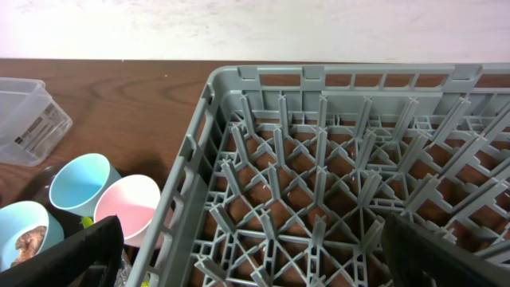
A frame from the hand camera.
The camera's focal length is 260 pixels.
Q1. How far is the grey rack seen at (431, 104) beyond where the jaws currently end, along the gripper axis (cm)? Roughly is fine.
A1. Roughly 28cm ahead of the tips.

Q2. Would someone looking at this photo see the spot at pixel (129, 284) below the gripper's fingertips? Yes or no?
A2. Yes.

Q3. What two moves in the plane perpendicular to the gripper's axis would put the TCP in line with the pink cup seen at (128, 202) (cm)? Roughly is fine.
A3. Shift 15cm to the left and 12cm down.

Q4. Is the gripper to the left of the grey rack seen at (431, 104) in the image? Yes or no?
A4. Yes

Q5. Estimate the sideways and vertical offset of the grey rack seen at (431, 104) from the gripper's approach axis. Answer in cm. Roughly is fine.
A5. Shift 25cm to the right and 3cm down.

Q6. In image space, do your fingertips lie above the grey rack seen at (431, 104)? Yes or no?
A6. No.

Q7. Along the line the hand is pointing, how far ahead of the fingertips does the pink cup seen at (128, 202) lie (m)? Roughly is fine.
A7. The pink cup seen at (128, 202): 0.18m.

